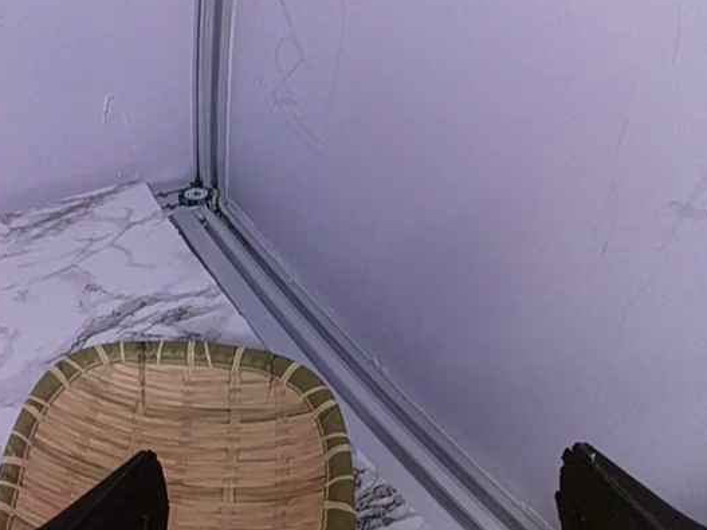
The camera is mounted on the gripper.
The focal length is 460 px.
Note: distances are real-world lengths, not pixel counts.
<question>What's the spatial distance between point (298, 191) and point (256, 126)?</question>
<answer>Just about 8.9 cm.</answer>
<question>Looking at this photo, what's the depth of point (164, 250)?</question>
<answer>It's roughly 36.9 cm from the lens.</answer>
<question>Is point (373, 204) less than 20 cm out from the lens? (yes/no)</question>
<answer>no</answer>
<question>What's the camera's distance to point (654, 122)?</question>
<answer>14.8 cm or so.</answer>
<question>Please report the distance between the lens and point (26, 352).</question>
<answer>Close to 25.5 cm.</answer>
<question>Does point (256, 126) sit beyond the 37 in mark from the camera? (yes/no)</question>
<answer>no</answer>
